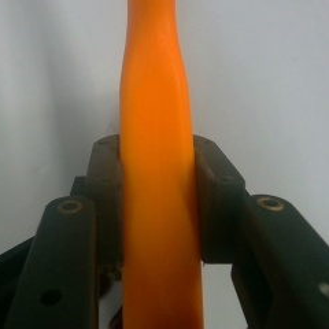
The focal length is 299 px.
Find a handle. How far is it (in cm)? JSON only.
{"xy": [155, 103], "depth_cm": 8.3}
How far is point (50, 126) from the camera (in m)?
0.143
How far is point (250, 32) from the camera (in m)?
0.198
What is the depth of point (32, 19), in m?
0.154
